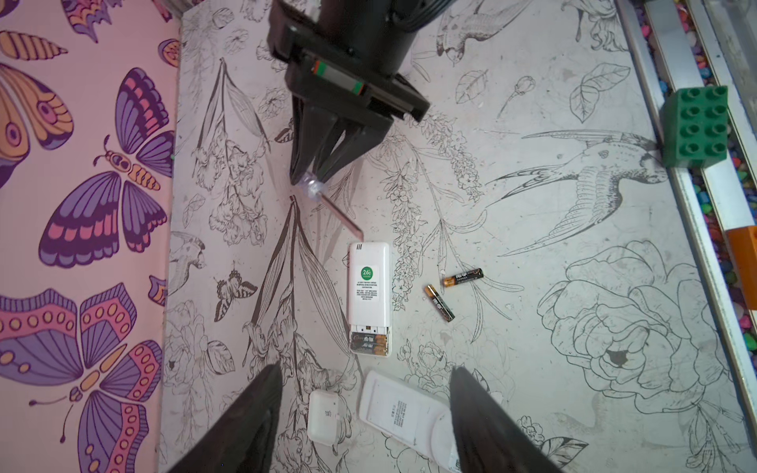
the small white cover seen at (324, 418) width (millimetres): 41
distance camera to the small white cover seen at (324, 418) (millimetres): 338
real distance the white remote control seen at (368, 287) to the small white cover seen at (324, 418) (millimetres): 169
